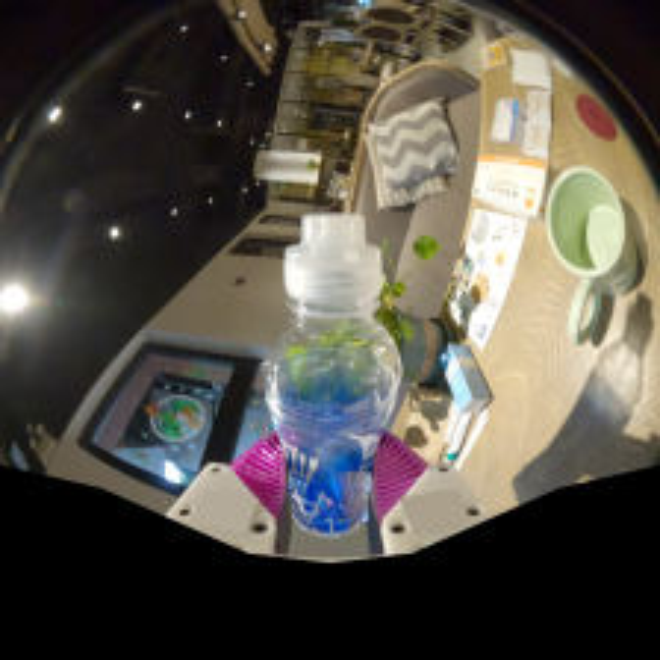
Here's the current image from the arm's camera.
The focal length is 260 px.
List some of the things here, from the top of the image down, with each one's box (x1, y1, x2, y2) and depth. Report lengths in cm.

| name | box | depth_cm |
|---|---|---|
| grey zigzag pillow | [365, 100, 460, 209] | 84.8 |
| white cylindrical lamp | [253, 150, 321, 186] | 429.1 |
| white paper card | [471, 156, 548, 218] | 22.5 |
| white paper card | [463, 209, 527, 351] | 33.6 |
| potted green plant | [374, 236, 451, 386] | 43.1 |
| blue and white box | [439, 342, 492, 412] | 31.7 |
| framed display screen | [80, 345, 268, 492] | 131.9 |

